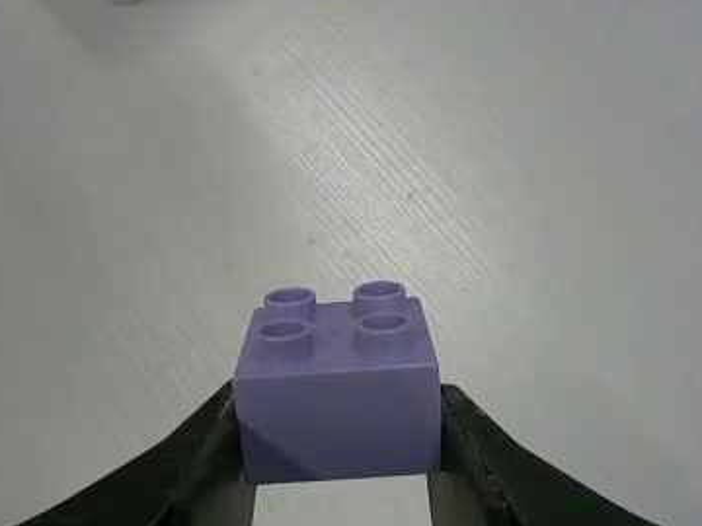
Point (367, 415) sits 11.7cm from the camera.
From the lens, point (176, 497) is about 8.8cm away.
Relative to the camera, point (324, 517) sits at a depth of 32.2cm.
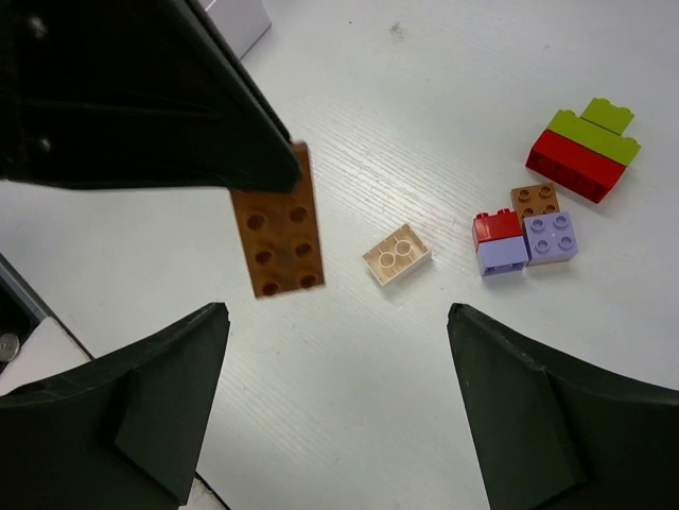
Point (192, 490) sits 34.8cm from the camera.
From the lens, point (38, 269) is about 45.3cm away.
Relative to the camera, point (566, 66) sits at a depth of 35.8cm.
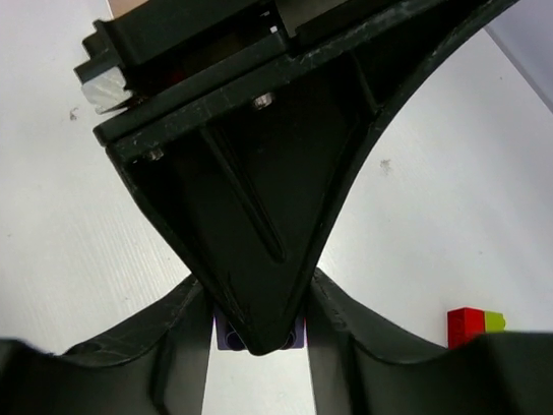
Point (214, 177) sits 10.9cm from the camera.
From the lens, point (20, 45) is about 45.7cm away.
Relative to the camera, point (117, 231) sits at a depth of 39.1cm.
